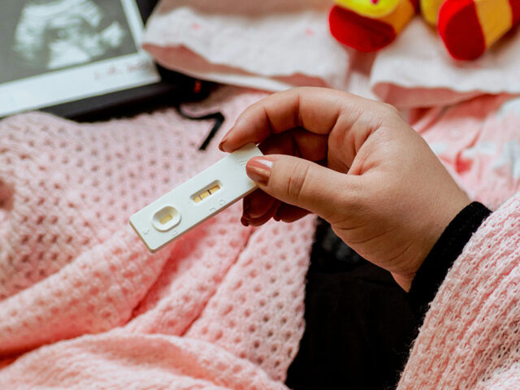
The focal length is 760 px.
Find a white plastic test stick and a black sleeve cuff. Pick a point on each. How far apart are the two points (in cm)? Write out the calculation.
White plastic test stick: pixel (195, 199), depth ~ 36.1 cm
Black sleeve cuff: pixel (444, 257), depth ~ 34.8 cm
Difference in the image plane ~ 11.8 cm
Depth difference = 36.1 - 34.8 = 1.3 cm
Distance = sqrt(difference in the image plane**2 + depth difference**2) = sqrt(11.8**2 + 1.3**2) = 11.9 cm
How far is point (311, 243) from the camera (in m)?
0.449
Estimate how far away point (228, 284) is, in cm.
43.1
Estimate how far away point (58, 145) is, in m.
0.449
